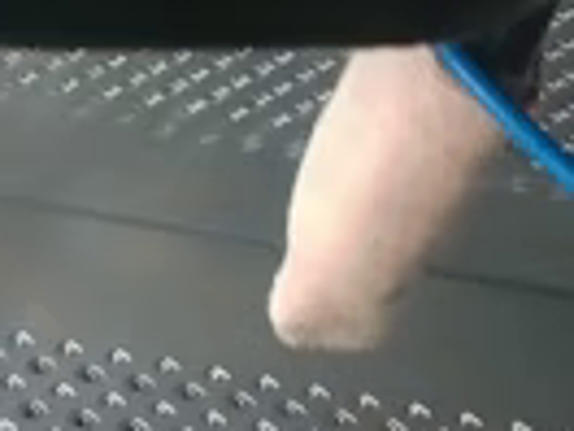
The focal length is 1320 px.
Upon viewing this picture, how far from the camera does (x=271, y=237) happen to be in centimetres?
58.8

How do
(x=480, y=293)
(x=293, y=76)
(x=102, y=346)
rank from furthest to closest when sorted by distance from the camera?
(x=293, y=76) → (x=480, y=293) → (x=102, y=346)

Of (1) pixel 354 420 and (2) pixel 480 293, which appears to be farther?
(2) pixel 480 293

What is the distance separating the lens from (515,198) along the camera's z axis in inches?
24.82

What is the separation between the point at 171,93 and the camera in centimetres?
62.6

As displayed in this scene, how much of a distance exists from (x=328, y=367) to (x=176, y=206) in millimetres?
98

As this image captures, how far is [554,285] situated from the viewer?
0.605 metres

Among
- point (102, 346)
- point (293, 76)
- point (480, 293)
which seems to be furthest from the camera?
point (293, 76)

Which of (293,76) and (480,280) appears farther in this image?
(293,76)

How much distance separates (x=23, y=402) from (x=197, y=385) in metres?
0.071

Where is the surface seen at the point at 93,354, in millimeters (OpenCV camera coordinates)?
(-78, 57, 532)

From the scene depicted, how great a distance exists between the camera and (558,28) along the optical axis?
0.703 meters

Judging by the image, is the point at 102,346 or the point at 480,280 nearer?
the point at 102,346

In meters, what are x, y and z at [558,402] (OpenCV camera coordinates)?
(0.108, 0.075, 0.567)

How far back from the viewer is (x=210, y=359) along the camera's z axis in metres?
0.543

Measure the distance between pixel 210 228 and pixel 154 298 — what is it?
0.151ft

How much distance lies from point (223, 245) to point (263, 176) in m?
0.045

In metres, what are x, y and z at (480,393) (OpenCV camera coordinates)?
(0.077, 0.072, 0.562)

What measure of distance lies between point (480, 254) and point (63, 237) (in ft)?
0.604

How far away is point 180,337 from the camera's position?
1.793ft

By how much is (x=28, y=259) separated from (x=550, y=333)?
0.222 m

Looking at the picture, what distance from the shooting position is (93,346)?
21.05 inches

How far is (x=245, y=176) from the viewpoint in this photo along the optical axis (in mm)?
605
